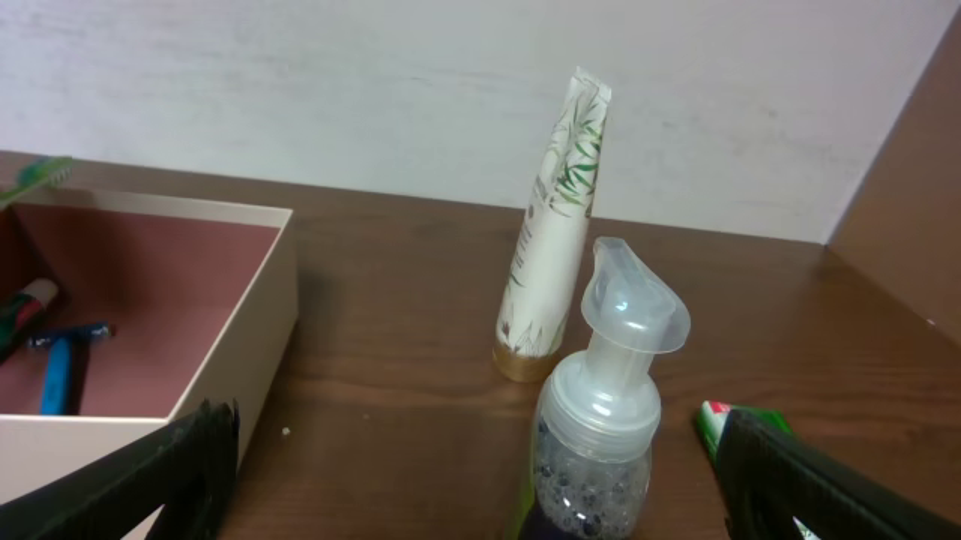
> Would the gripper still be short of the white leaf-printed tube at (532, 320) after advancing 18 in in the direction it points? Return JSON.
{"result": false}
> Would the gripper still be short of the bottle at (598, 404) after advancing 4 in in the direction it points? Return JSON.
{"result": false}
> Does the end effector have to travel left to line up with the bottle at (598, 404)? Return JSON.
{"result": false}
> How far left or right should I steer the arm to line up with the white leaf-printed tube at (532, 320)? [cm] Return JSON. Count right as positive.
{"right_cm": 3.6}
